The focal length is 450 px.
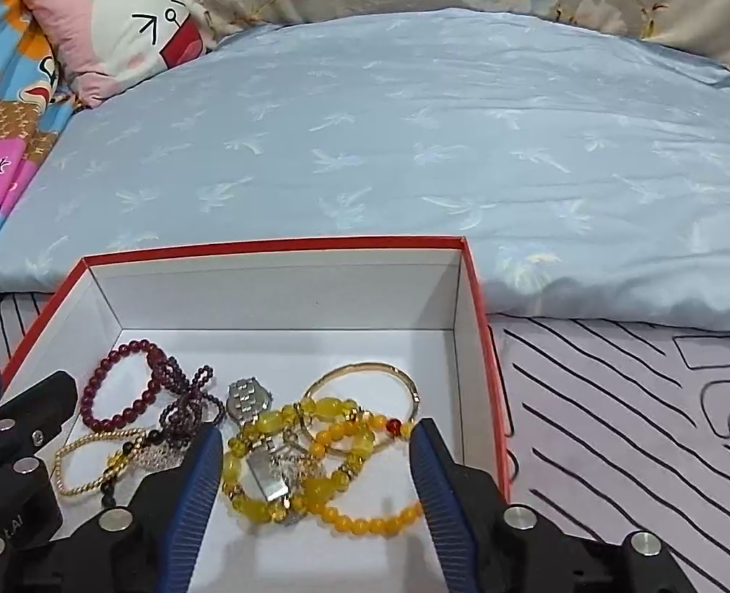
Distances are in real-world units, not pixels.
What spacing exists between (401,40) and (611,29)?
503 millimetres

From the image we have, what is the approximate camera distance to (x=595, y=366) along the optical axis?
0.229m

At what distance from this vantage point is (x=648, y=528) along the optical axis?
0.516ft

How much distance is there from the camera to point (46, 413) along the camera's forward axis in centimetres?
11.3

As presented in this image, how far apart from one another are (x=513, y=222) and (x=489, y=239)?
0.026 meters

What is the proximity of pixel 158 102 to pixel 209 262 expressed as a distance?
0.471 m

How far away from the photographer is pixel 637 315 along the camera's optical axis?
23.9 centimetres

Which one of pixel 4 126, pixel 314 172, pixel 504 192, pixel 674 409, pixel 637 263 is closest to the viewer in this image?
pixel 674 409

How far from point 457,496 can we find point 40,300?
1.205ft

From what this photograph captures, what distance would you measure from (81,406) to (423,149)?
0.323m

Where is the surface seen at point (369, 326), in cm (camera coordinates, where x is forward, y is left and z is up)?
(25.9, -0.3, -1.7)

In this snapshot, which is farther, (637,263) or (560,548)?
(637,263)

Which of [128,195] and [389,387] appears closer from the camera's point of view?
[389,387]

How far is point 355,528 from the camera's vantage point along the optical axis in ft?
0.563

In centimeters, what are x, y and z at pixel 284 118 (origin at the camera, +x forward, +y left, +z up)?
(43.9, 8.1, 18.8)

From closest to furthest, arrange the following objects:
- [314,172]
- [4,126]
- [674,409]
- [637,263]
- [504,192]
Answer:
[674,409] → [637,263] → [504,192] → [314,172] → [4,126]

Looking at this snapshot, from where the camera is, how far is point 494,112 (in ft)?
1.414

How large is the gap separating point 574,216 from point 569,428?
148 mm

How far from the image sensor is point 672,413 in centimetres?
20.0

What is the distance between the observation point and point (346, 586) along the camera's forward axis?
15.6 cm

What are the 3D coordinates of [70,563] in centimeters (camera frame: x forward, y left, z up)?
(5.3, 4.9, -4.5)

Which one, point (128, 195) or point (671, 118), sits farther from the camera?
point (671, 118)

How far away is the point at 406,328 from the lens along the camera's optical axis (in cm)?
25.9
